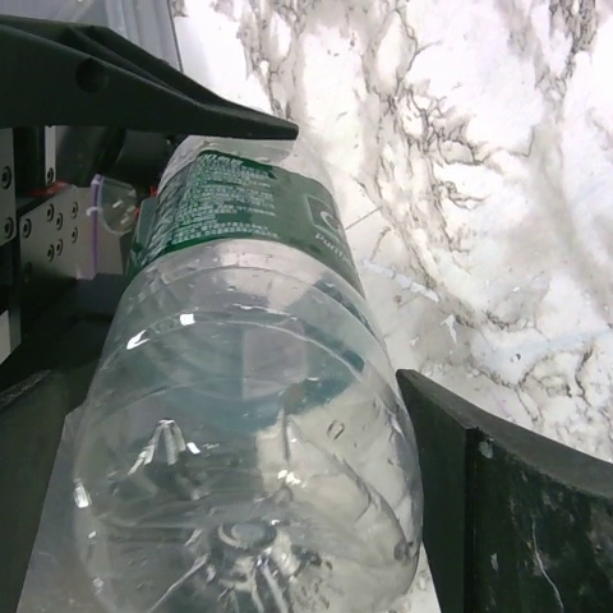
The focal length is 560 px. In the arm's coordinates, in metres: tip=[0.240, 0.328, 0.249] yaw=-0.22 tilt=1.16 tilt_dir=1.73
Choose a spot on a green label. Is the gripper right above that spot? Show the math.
Green label: at (233, 197)
Spot straight below the gripper: (225, 378)
Error right in the image ≈ 0.006 m
Error up in the image ≈ 0.048 m
Image right, in the arm's axes = (cos(yaw), sin(yaw)) = (cos(-0.22), sin(-0.22)) = (0.976, -0.218)
Image up, in the arm's axes = (-sin(yaw), cos(yaw)) = (0.218, 0.976)
Move = error right · image right + error up · image up = 0.006 · (0.976, -0.218) + 0.048 · (0.218, 0.976) = (0.016, 0.046) m
New position = tip + move = (0.240, 0.328) + (0.016, 0.046) = (0.256, 0.374) m
Length of the move = √(0.016² + 0.046²) = 0.049 m
Lined up (within 0.02 m)? 0.049 ≥ 0.02, so no
